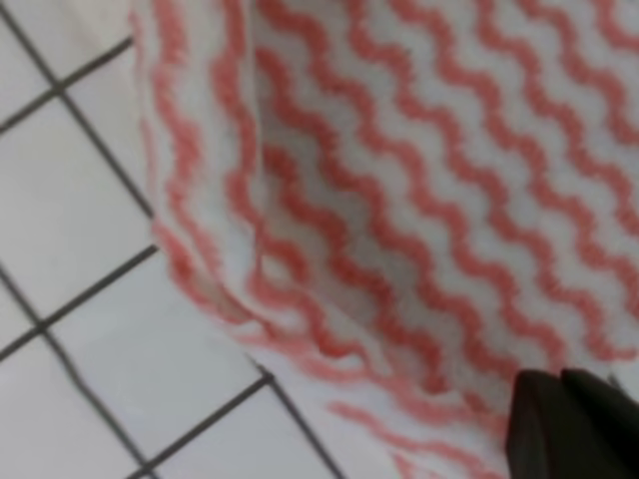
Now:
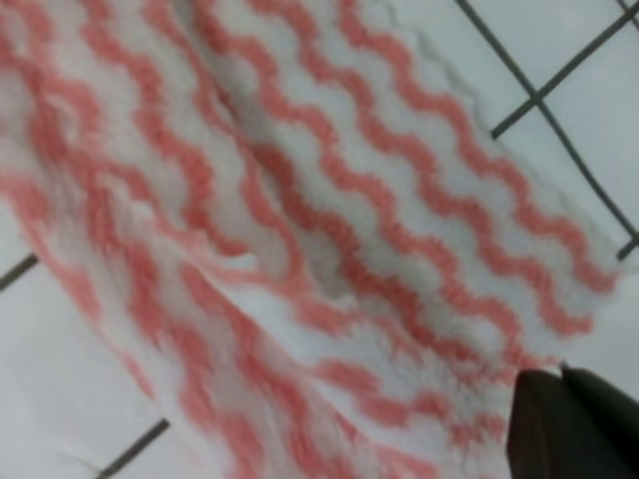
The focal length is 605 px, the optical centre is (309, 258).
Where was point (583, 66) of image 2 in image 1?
out of view
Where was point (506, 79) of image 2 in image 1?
out of view
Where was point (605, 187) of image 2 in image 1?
out of view
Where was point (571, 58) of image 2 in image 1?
out of view
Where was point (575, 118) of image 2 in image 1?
out of view
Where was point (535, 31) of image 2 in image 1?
out of view
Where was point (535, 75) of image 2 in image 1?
out of view
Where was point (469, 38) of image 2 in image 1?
out of view
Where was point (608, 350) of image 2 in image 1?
out of view
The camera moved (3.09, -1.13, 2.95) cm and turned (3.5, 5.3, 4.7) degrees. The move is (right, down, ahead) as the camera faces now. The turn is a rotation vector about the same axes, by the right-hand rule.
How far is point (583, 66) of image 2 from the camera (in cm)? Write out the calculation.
Match in image 1: out of view, so can't triangulate
Depth ~ 17.9 cm
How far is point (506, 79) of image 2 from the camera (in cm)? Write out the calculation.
Match in image 1: out of view, so can't triangulate
Depth ~ 17.5 cm
